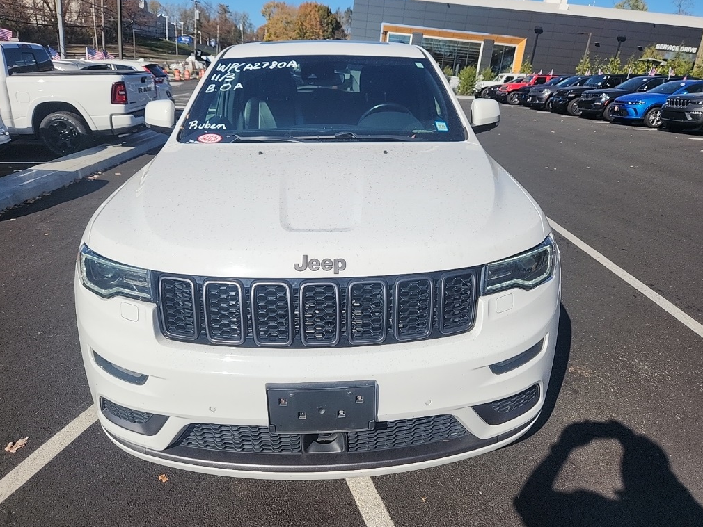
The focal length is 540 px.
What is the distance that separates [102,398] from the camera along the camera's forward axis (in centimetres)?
216

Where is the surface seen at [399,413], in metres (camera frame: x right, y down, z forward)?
(0.18, 0.55, 1.98)

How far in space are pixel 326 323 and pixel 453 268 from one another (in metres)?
0.51

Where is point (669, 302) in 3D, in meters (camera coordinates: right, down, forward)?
(2.54, 0.31, 4.32)

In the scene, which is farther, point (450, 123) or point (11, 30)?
point (11, 30)

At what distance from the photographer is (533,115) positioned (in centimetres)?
2317

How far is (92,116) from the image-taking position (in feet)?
31.9

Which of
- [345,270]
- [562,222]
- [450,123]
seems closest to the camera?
[345,270]

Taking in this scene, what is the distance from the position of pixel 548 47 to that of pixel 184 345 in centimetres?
6128

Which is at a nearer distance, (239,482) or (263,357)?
(263,357)

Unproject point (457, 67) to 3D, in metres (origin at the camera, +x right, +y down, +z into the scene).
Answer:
(10.58, -19.61, 53.85)

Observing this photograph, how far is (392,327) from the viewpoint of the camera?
6.52ft

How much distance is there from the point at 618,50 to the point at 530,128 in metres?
47.7

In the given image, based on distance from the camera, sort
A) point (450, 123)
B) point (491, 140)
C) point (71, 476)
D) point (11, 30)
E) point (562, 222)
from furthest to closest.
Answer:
point (11, 30) → point (491, 140) → point (562, 222) → point (450, 123) → point (71, 476)

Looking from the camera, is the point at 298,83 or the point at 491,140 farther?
the point at 491,140

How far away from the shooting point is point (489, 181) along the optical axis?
256cm

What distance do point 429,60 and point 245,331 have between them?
2735 millimetres

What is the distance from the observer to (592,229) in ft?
20.3

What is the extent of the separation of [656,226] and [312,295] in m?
5.82

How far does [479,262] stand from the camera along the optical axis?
6.60 ft

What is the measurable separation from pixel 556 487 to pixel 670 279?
311 cm

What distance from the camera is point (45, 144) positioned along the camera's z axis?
996 cm

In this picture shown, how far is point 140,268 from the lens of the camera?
1.99 m
